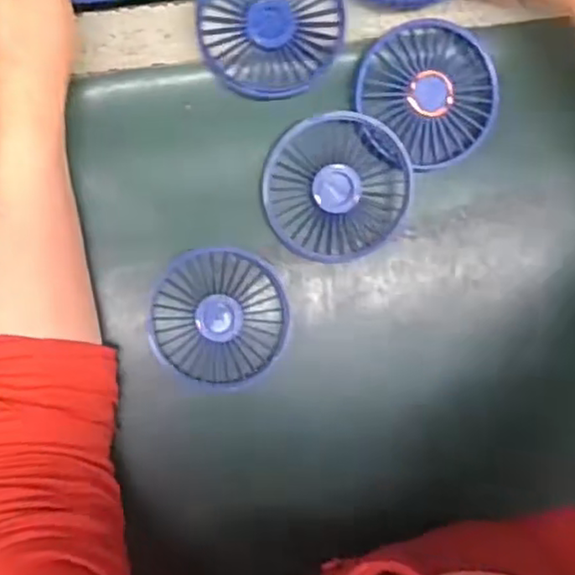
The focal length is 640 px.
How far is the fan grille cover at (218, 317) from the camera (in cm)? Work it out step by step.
Opposite edges: (148, 317), (289, 317)
Actual size ≈ 9.1 cm
Apparent size = 289 - 148 = 141 px
Depth = focal length * actual size / apparent size = 640 * 9.1 / 141 = 41.3 cm
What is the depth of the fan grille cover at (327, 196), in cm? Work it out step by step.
Opposite edges: (260, 184), (413, 184)
Actual size ≈ 9.5 cm
Apparent size = 413 - 260 = 153 px
Depth = focal length * actual size / apparent size = 640 * 9.5 / 153 = 39.7 cm
